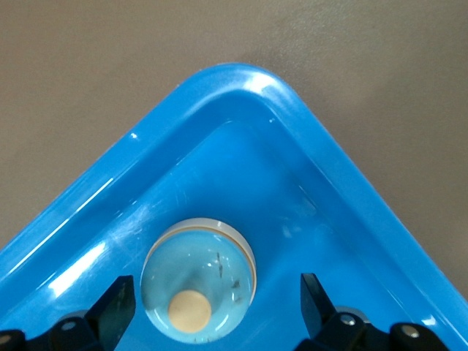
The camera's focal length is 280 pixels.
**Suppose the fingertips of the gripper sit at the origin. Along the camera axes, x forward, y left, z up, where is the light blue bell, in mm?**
(-32, 6, 13)

